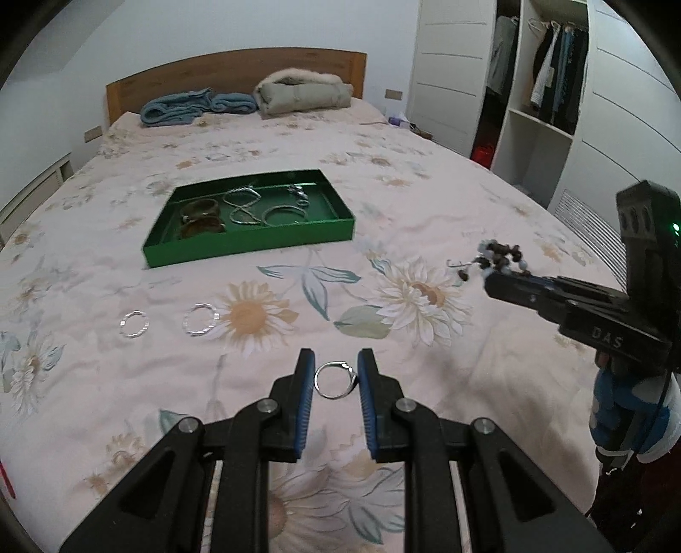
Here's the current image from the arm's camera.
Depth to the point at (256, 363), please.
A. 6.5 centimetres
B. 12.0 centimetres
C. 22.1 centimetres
C. 22.1 centimetres
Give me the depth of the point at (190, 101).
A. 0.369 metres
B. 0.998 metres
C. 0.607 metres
B. 0.998 metres
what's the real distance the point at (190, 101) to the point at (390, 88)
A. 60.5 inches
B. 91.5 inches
A. 60.5 inches
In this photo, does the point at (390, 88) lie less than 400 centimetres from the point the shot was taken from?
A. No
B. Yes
B. Yes
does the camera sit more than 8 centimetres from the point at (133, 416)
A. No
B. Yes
B. Yes
